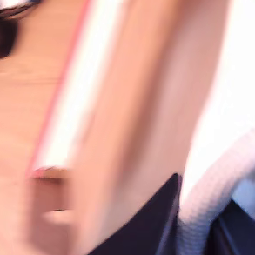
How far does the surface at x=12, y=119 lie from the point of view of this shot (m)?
approximately 0.641 metres

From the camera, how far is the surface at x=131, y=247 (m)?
approximately 0.087 metres

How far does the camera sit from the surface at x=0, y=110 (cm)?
approximately 66.8 centimetres

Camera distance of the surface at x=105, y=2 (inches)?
approximately 19.4 inches

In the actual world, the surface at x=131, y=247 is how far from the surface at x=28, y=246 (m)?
approximately 0.496 metres

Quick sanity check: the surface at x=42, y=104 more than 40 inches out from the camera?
no

